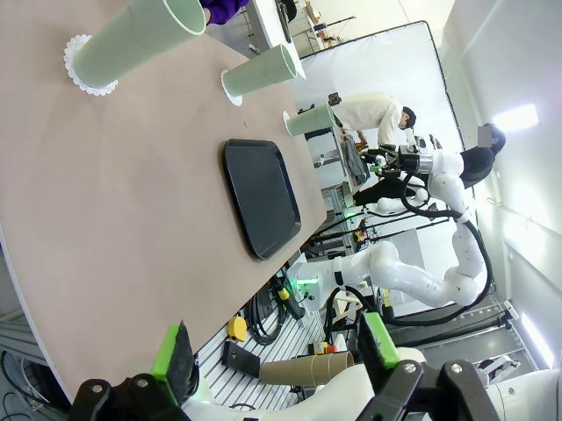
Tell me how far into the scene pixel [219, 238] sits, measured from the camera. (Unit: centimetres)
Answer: 55.2 cm
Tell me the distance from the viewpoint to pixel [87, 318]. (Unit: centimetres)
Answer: 26.9 cm
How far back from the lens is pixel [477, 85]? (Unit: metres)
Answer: 3.762 m
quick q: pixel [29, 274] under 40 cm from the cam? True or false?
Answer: true
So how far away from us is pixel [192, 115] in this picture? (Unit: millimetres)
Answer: 570 mm
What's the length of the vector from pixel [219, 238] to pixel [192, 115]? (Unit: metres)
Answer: 0.238 m
